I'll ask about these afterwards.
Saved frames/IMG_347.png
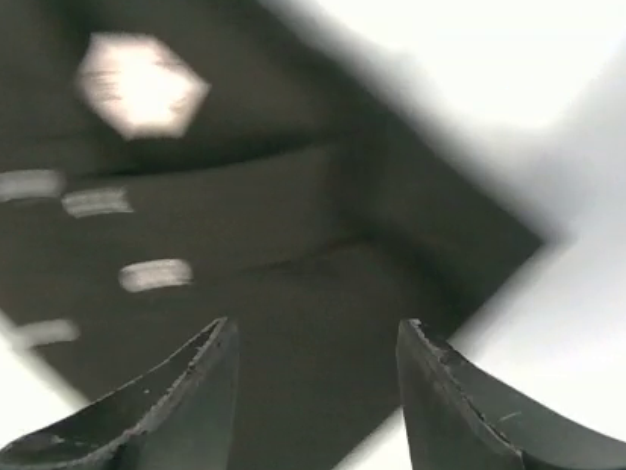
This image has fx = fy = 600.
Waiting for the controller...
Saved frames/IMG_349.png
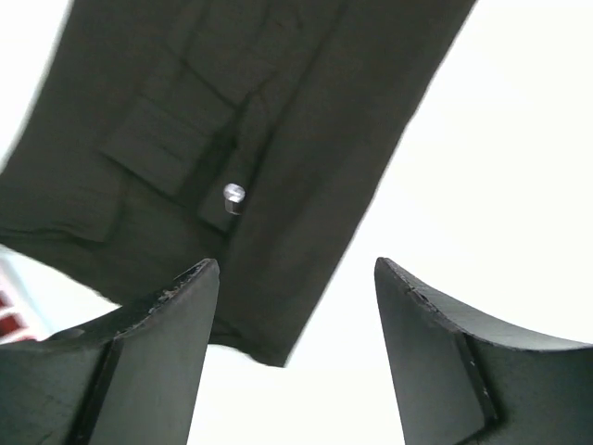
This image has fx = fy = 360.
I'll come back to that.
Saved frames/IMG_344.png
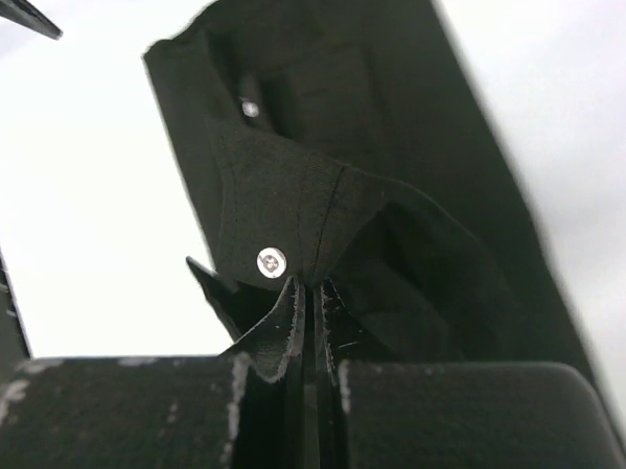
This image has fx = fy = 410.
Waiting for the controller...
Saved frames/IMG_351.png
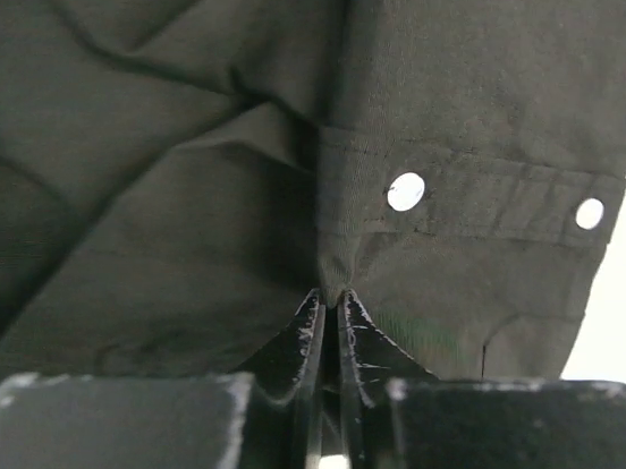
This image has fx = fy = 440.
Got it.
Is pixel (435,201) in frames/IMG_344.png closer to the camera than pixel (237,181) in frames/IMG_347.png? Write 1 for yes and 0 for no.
0
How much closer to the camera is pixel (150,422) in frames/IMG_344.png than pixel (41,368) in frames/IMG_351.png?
104 mm
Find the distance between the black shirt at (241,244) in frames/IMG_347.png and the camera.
247 mm
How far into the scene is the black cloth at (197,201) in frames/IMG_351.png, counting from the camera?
142 mm
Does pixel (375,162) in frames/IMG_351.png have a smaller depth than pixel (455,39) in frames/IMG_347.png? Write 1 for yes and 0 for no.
1
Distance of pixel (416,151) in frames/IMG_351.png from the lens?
133 mm
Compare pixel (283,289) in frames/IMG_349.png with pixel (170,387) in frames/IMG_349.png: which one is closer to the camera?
Pixel (170,387) in frames/IMG_349.png
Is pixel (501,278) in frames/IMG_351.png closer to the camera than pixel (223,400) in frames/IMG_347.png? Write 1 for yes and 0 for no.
0
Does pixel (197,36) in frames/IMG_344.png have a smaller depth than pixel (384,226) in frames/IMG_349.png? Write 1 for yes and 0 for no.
0
